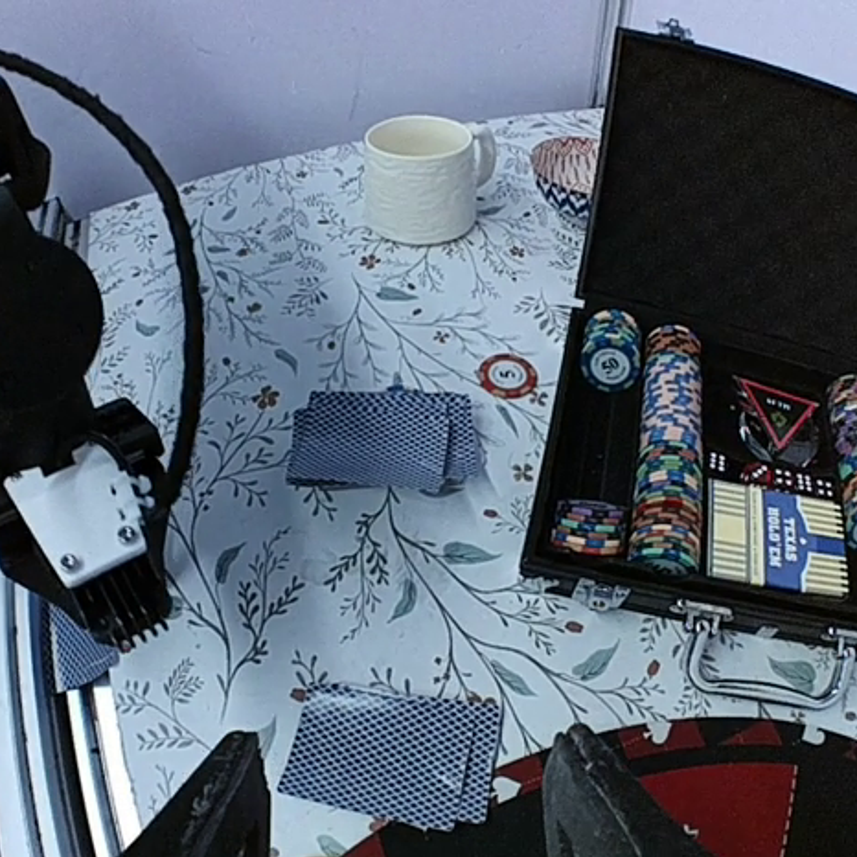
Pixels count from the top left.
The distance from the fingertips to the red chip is 351 millimeters.
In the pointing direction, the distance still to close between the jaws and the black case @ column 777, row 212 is 341 millimeters.
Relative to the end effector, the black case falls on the right.
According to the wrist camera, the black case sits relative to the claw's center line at 74 millimeters up.
